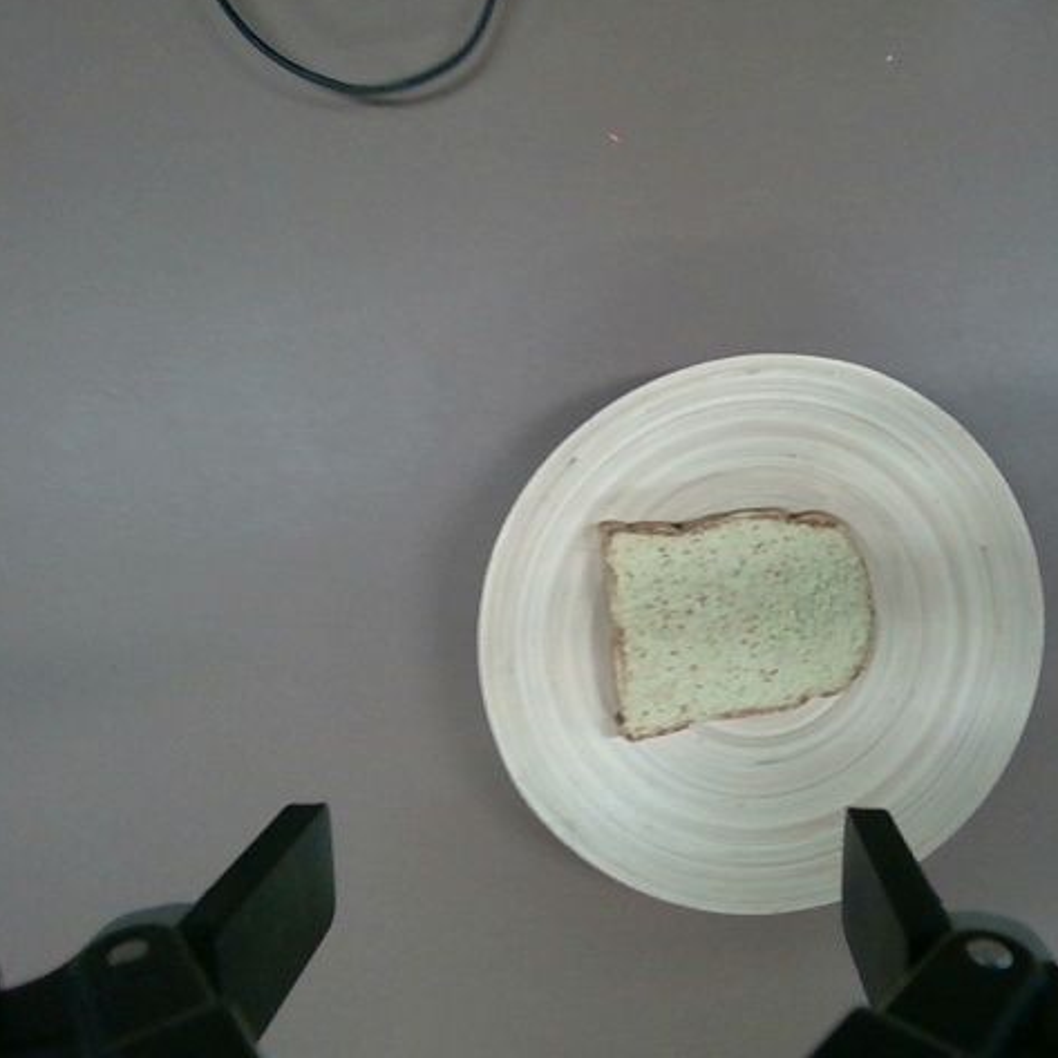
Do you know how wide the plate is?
12.0 inches.
